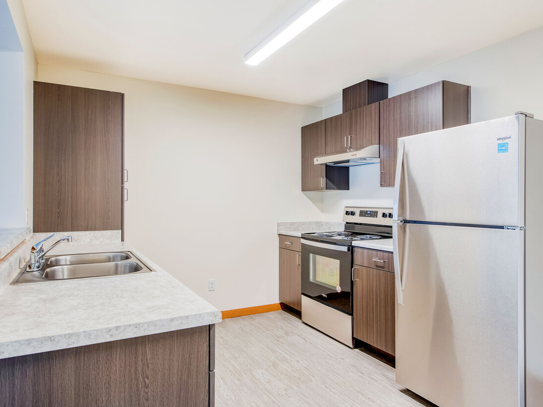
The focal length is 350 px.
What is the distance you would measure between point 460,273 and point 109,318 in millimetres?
1731

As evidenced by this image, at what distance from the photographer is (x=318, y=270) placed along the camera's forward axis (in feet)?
11.0

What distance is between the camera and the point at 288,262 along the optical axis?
3.89m

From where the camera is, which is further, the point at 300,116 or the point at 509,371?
the point at 300,116

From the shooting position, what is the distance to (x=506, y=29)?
2366mm

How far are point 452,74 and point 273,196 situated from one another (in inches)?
83.0

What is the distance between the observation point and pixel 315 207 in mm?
4302

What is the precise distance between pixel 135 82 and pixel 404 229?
2.74 metres

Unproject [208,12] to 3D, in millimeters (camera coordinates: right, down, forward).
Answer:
(-387, -1180, 2144)

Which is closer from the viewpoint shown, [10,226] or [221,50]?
[10,226]

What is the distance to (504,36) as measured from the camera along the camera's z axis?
97.1 inches

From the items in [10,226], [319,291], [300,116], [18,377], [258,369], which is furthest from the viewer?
[300,116]

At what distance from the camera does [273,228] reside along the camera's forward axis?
4056mm

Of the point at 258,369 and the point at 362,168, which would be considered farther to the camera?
the point at 362,168

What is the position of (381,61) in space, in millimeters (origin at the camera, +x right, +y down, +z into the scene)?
(911, -1177, 2914)

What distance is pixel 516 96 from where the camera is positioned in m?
2.47

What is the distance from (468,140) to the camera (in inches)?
74.0

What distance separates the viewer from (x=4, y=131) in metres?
2.09

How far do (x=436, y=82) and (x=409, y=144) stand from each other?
0.94m

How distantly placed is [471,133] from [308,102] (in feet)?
8.28

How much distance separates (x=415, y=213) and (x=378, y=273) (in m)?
0.73

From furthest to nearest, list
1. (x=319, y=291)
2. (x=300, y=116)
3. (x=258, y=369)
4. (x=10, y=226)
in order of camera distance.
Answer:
1. (x=300, y=116)
2. (x=319, y=291)
3. (x=258, y=369)
4. (x=10, y=226)

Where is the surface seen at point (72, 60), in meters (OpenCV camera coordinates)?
(-1.66, -1.20, 2.87)
